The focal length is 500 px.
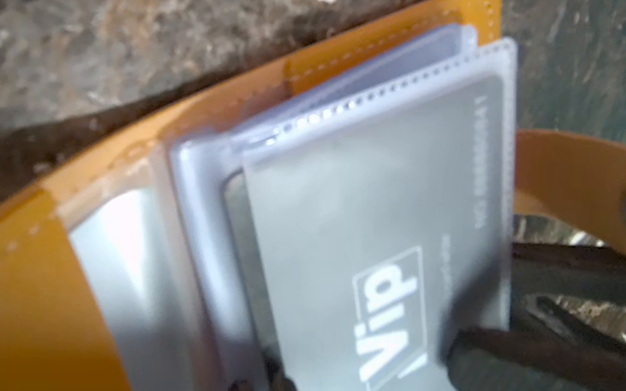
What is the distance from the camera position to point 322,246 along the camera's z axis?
0.09 m

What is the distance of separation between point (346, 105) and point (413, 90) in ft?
0.04

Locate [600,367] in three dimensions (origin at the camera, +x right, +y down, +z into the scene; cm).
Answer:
(5.0, 2.8, 10.2)

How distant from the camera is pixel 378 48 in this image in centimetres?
9.3

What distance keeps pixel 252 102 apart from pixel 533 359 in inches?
2.81

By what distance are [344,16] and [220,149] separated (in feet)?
0.12

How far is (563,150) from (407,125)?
51mm

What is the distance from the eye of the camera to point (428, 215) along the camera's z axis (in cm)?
9.9

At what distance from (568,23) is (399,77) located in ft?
0.28

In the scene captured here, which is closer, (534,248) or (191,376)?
(191,376)

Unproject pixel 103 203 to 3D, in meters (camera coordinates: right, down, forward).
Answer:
(-0.029, 0.001, 0.066)

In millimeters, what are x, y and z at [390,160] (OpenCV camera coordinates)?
(13, -6, 89)

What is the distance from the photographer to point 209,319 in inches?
3.39

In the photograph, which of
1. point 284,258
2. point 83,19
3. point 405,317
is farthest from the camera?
point 405,317

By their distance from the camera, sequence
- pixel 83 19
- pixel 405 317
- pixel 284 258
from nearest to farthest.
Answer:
pixel 83 19, pixel 284 258, pixel 405 317

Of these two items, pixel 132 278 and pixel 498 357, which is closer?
pixel 132 278

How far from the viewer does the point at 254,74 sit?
0.08m

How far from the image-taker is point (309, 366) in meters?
0.10

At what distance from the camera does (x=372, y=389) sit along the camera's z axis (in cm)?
11.1

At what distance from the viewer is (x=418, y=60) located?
3.73 inches

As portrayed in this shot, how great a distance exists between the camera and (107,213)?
67 mm

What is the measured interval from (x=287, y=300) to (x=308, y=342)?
0.01 m
